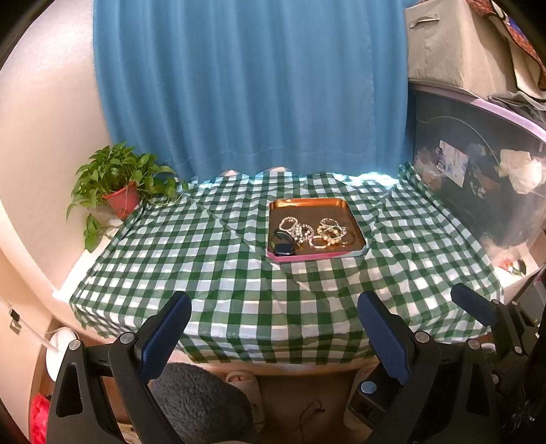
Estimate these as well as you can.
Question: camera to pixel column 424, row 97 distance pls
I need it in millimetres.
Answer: About 534mm.

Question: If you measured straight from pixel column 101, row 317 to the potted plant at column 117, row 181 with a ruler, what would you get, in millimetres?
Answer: About 481mm.

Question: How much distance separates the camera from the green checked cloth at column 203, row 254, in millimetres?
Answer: Maybe 536mm.

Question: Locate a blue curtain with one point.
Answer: column 251, row 85

